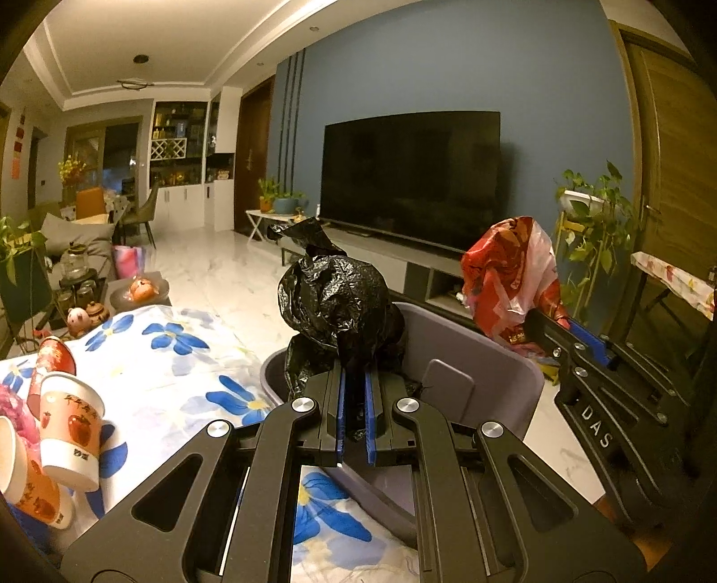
Compared with the floral tablecloth at (x=180, y=359), is the crumpled black bag at (x=330, y=297) closer to the camera? Reply YES or NO. YES
So how far away from us is the spot at (x=343, y=54) in this picture? Give it in feet. 6.1 ft
What's the range from the camera to the grey bin at (x=503, y=359)? Give it in feet. 0.9 ft
Any idea how far the spot at (x=434, y=275) is from the crumpled black bag at (x=330, y=297)? Give it in feet. 4.4 ft
i need the depth for the spot at (x=434, y=275)
Give it in feet. 4.5 ft
How far away does the spot at (x=543, y=284) sit from the point where this was shot? Give it in feet. 0.5 ft
